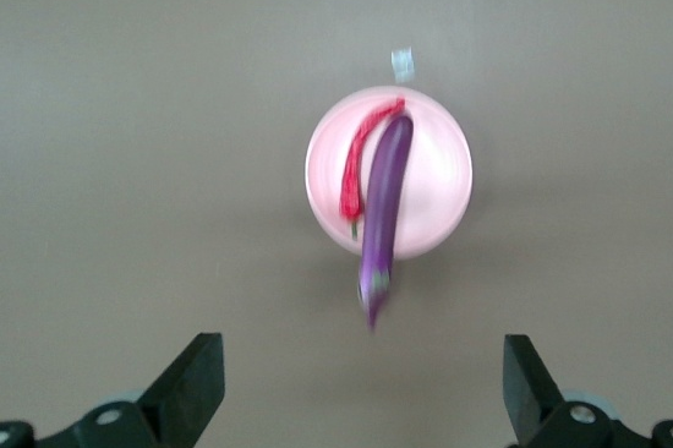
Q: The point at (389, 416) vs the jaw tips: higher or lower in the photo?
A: Lower
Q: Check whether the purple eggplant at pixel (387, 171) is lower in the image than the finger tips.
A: No
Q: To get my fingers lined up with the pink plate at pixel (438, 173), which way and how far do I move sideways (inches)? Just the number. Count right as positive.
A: +2.5
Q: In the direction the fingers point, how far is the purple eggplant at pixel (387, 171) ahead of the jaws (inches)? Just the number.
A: 15.6
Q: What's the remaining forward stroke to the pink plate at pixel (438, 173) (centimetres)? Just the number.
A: 42.1
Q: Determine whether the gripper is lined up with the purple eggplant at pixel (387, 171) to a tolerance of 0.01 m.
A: No
